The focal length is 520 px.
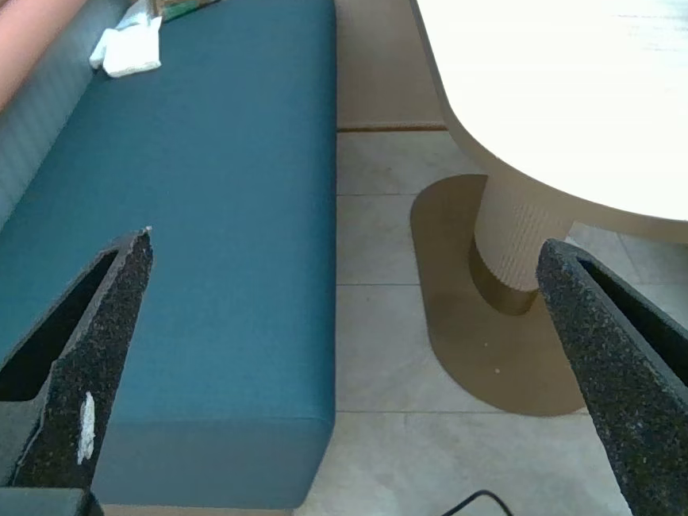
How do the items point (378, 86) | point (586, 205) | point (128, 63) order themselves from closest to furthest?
1. point (586, 205)
2. point (128, 63)
3. point (378, 86)

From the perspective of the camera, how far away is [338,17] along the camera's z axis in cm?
135.0

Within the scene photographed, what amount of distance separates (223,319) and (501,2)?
0.465 m

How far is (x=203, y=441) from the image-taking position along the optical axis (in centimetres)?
56.7

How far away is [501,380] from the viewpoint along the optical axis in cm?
105.5

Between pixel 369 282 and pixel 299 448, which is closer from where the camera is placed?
pixel 299 448

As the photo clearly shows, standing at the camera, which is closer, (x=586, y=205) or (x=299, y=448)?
(x=586, y=205)

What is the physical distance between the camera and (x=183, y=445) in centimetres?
57.3

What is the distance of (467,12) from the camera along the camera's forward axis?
548 millimetres

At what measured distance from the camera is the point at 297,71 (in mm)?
995

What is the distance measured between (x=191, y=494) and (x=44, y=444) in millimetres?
731

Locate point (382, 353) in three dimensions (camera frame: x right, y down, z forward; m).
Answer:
(0.077, 0.202, 1.097)

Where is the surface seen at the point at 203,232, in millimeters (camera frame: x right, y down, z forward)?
(-197, -36, 706)

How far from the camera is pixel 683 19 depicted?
53.5 centimetres

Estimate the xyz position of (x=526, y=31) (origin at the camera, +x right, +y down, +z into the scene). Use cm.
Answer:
(17.5, -21.9, 52.0)

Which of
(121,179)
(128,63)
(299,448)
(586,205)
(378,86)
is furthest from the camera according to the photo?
(378,86)

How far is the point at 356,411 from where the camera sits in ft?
3.308

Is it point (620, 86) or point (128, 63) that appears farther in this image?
point (128, 63)

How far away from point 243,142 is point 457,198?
0.722 metres

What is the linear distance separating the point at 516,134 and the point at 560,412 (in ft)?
2.544

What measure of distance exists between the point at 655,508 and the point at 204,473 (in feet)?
2.140

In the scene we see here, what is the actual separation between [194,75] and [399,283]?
633mm

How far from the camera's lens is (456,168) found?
1484mm
